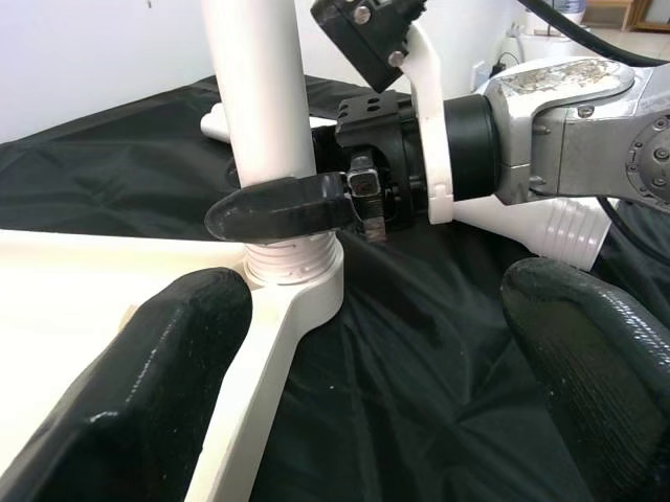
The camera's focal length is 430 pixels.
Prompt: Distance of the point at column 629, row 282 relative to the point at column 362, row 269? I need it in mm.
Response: About 167 mm.

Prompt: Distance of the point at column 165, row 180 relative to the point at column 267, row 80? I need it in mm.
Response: About 232 mm.

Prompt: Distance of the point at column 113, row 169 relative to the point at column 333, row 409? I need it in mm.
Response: About 313 mm.

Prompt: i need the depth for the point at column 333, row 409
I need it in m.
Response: About 0.204 m.

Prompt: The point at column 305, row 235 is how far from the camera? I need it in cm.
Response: About 18.6 cm.

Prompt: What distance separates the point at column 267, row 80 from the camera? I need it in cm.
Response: About 17.6 cm.

